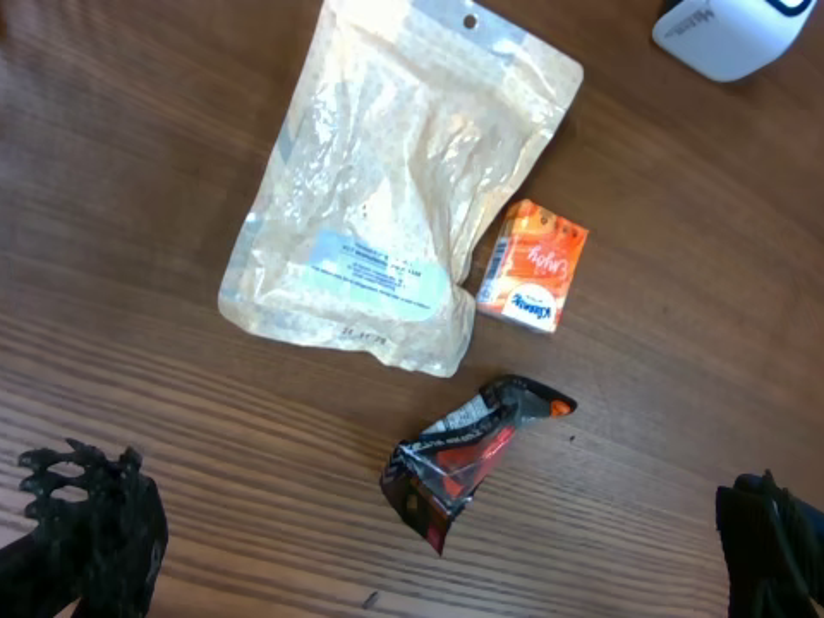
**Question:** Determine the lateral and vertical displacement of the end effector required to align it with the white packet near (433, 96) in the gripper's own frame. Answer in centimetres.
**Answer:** Left: 0.9 centimetres, up: 4.1 centimetres

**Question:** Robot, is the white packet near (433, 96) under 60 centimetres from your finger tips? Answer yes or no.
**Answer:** Yes

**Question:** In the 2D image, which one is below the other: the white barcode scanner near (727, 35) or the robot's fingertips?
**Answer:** The robot's fingertips

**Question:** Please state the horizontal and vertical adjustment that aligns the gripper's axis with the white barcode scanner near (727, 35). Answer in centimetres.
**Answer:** Right: 19.5 centimetres, up: 7.5 centimetres

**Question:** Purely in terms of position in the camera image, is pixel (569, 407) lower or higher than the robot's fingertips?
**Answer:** Higher

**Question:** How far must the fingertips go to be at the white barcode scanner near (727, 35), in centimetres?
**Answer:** 41.9 centimetres

